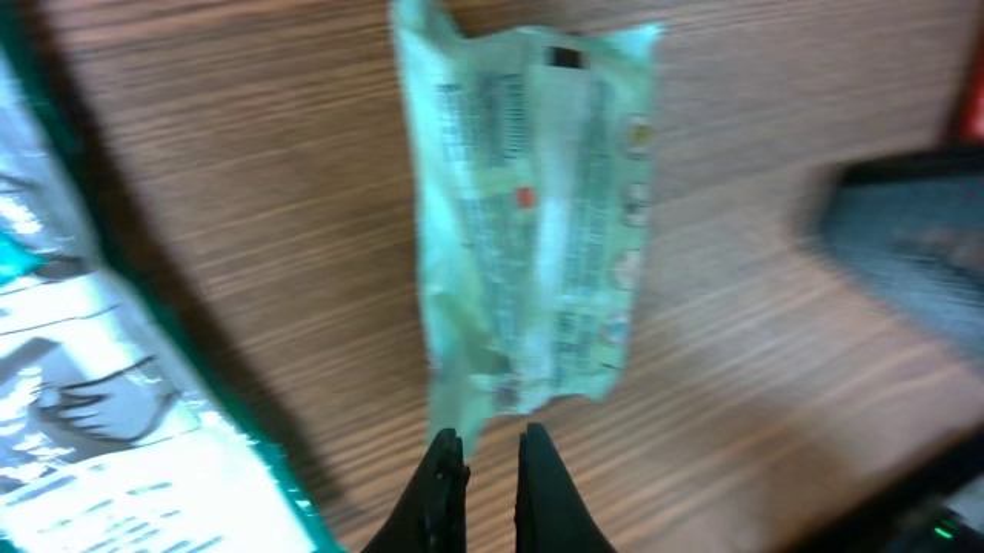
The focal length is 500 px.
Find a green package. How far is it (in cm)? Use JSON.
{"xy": [528, 97], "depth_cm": 11.4}
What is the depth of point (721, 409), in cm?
24.2
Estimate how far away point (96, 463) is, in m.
0.123
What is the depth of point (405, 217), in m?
0.148
